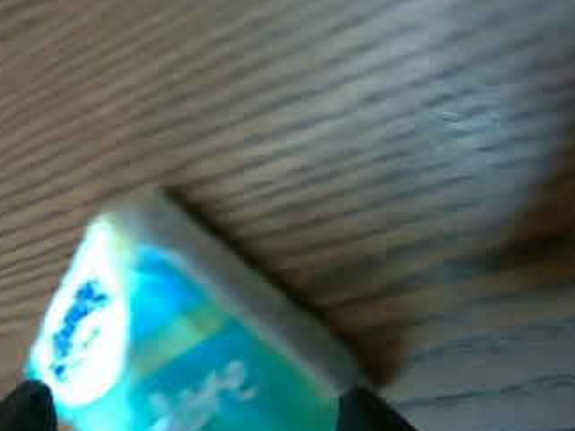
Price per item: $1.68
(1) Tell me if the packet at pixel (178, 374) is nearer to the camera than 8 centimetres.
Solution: No.
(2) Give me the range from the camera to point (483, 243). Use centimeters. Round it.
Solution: 12 centimetres.
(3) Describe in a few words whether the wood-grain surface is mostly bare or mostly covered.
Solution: Mostly bare
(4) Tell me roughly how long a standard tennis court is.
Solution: A standard tennis court is about 23.8 metres (78 feet) long.
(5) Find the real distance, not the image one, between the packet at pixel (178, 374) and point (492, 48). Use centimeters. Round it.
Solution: 8 centimetres.
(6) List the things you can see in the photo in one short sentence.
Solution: There is a blue-and-white packet on a brown wood-grain surface, with dark gripper tips at the bottom edge.
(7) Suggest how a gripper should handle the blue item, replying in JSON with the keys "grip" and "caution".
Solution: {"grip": "hold it gently by opposite edges", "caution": "avoid squeezing hard, in case it is soft or can burst"}
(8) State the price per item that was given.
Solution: The price per item is $1.68.
